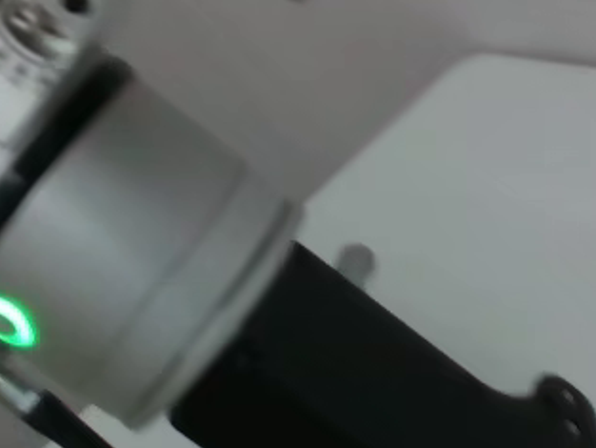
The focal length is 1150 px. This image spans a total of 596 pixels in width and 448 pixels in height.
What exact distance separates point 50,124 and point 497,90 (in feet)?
1.885

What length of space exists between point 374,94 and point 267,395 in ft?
2.448

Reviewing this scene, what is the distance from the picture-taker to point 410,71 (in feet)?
3.030

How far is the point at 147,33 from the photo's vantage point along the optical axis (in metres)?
1.124

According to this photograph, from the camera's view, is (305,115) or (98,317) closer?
(98,317)

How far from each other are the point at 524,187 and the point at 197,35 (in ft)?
1.761

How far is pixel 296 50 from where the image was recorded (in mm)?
1047

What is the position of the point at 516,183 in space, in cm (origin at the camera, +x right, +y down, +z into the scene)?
(13.0, -2.3, 68.8)

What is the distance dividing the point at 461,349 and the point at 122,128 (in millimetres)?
375

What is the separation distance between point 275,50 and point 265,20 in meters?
0.043

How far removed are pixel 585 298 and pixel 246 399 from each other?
33.8cm

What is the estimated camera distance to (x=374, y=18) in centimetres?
90.1

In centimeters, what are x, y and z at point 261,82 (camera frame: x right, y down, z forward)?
(-3.5, -13.8, 114.6)

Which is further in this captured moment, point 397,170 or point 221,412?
point 397,170

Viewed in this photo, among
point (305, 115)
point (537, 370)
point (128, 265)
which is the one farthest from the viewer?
point (305, 115)

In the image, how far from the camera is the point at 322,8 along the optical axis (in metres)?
0.950

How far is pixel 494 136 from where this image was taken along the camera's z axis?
74.7 centimetres

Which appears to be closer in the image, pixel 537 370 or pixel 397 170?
pixel 537 370

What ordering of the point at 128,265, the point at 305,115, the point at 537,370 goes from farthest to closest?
the point at 305,115
the point at 537,370
the point at 128,265

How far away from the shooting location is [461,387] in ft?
0.954

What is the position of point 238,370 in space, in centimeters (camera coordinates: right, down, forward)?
(-1.4, 3.4, 26.9)

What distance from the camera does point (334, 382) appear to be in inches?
10.80

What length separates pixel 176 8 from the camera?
1.122m
